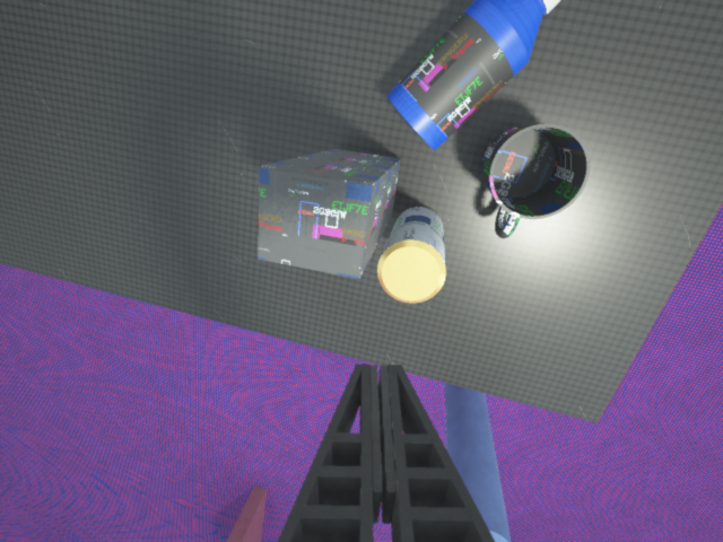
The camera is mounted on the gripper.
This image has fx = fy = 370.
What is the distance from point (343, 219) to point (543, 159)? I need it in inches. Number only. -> 9.5
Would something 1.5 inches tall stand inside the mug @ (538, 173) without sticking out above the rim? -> Yep.
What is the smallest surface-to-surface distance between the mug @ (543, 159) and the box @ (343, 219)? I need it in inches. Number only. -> 3.1
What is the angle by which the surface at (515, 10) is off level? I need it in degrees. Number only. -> 35
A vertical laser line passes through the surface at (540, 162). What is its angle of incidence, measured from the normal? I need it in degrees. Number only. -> 0
